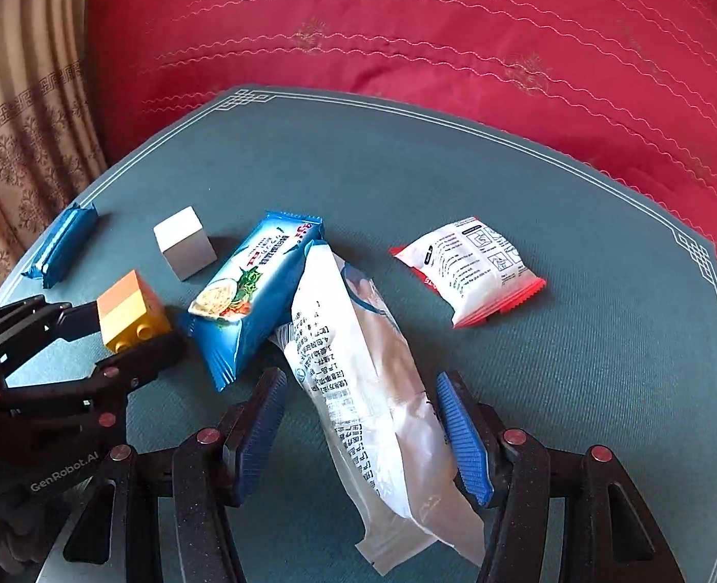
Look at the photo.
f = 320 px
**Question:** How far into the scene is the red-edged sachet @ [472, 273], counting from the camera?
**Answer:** 156 mm.

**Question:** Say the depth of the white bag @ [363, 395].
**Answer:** 102 mm.

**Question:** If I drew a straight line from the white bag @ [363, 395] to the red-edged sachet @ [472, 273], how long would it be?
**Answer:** 90 mm.

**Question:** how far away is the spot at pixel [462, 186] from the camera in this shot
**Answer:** 244 mm.

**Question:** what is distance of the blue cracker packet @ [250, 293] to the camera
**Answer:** 145 mm.

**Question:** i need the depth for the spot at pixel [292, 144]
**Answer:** 287 mm.

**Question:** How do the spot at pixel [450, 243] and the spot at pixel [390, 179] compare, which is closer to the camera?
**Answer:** The spot at pixel [450, 243].

